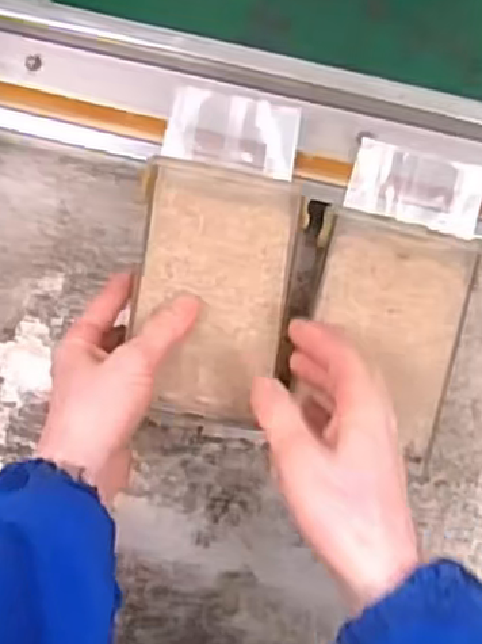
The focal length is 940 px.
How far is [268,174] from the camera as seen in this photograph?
24.78 inches

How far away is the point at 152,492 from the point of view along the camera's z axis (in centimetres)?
64.8

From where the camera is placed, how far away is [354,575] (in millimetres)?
454

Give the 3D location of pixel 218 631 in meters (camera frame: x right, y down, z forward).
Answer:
(-0.015, 0.204, 0.636)

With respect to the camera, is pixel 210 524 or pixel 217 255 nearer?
pixel 217 255

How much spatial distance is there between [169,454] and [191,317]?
0.120m

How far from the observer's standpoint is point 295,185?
0.628 metres

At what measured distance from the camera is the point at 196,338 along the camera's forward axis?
0.588 m

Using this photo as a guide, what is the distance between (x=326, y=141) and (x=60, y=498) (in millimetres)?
314

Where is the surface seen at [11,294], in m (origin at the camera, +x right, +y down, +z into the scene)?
(-0.163, -0.019, 0.663)

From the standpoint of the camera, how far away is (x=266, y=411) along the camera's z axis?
504mm

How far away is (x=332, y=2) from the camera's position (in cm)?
172.2

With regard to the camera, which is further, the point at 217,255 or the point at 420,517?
the point at 420,517

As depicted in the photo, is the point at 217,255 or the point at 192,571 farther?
the point at 192,571

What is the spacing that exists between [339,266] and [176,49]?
18.9 centimetres

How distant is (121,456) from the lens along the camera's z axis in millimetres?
534

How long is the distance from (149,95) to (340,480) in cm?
32.2

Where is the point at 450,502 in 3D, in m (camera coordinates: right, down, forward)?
(0.143, 0.122, 0.657)

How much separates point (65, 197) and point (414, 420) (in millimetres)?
292

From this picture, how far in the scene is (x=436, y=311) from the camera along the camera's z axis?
0.619 metres

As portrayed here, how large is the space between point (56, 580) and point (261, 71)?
0.379 meters
